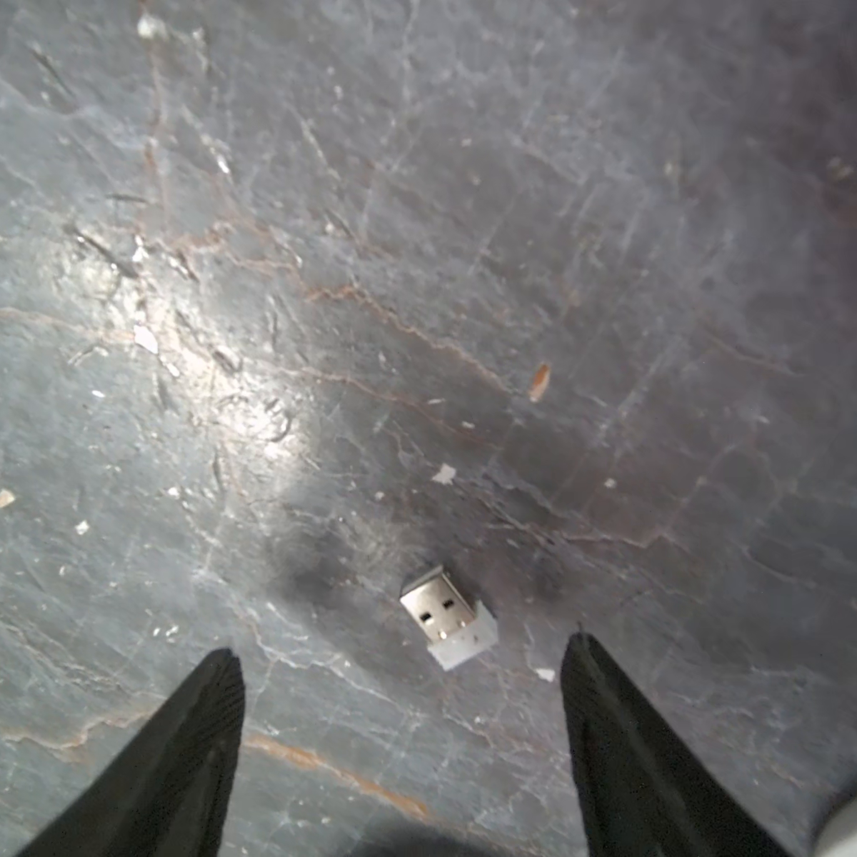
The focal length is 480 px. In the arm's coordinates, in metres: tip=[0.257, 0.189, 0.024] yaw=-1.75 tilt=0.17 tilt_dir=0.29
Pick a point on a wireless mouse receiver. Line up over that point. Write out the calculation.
Wireless mouse receiver: at (448, 620)
Where the gripper would land: (401, 627)
Gap right in the image ≈ 0.010 m
Gap up in the image ≈ 0.004 m
Image right, in the arm's axes = (cos(yaw), sin(yaw)) = (cos(-1.75), sin(-1.75)) = (-0.178, -0.984)
Image up, in the arm's axes = (-sin(yaw), cos(yaw)) = (0.984, -0.178)
Move = gap right × image right + gap up × image up = 0.010 × (-0.178, -0.984) + 0.004 × (0.984, -0.178) = (0.002, -0.011) m
Goal = tip + move = (0.257, 0.189) + (0.002, -0.011) = (0.259, 0.178) m
Length of the move = √(0.002² + (-0.011)²) = 0.011 m
Lined up to begin with (within 0.02 m)? 0.011 < 0.02, so yes
